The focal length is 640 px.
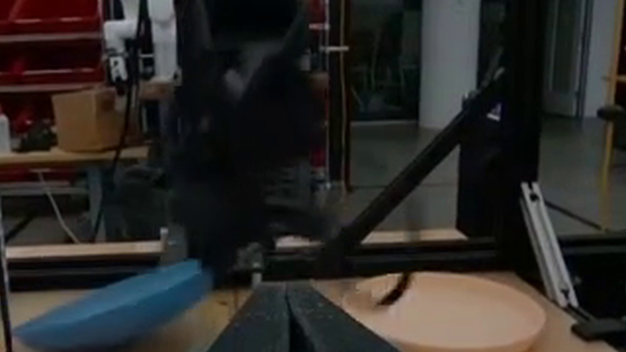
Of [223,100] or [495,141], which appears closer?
[223,100]

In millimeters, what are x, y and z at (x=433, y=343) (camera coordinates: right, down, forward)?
(108, 154, 591)

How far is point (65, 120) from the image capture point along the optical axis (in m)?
2.809

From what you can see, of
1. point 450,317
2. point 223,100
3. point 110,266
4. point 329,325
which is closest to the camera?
point 329,325

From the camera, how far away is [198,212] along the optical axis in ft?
1.553

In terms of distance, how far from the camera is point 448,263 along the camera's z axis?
0.817m

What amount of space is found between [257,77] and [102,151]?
253.5 cm

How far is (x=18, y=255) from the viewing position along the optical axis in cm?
79.1

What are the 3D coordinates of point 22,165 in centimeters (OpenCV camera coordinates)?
(-133.0, -5.2, 276.5)

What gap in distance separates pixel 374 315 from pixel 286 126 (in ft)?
0.931

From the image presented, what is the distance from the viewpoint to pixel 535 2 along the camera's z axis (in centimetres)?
78.1

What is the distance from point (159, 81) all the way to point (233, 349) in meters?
2.593

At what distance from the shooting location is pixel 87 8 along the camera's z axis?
3.824 m

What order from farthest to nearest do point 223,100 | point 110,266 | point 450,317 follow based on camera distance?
point 110,266
point 450,317
point 223,100

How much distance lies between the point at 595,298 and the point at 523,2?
14.70 inches

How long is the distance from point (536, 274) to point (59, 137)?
254.2 centimetres

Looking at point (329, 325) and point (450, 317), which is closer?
point (329, 325)

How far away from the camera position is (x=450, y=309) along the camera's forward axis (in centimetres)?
66.2

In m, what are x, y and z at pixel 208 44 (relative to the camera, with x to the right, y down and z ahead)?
(-0.077, -0.095, 0.458)

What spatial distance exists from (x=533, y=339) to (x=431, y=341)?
0.289 ft

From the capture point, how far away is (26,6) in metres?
3.762

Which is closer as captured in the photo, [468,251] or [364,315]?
[364,315]

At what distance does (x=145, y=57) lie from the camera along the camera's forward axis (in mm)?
2571
